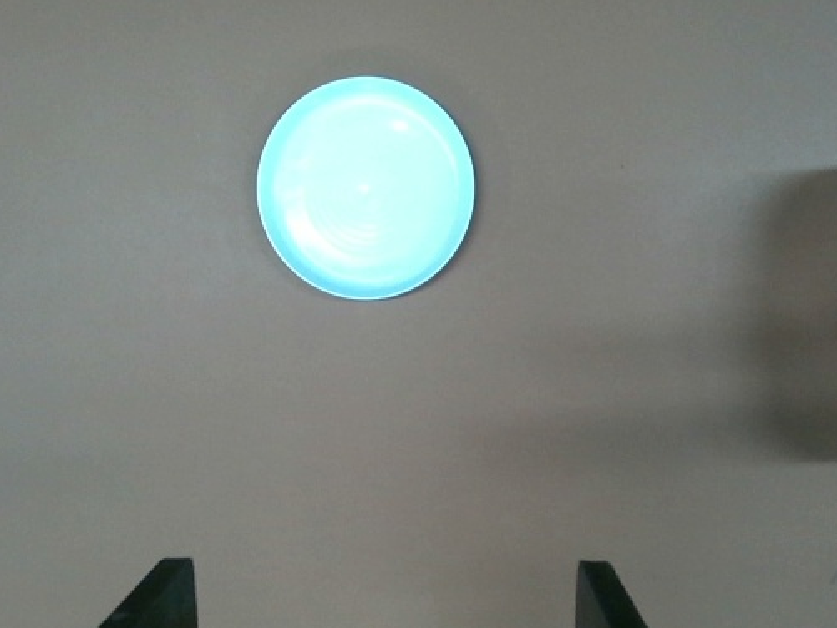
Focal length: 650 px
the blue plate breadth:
186 millimetres
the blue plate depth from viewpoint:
564 millimetres
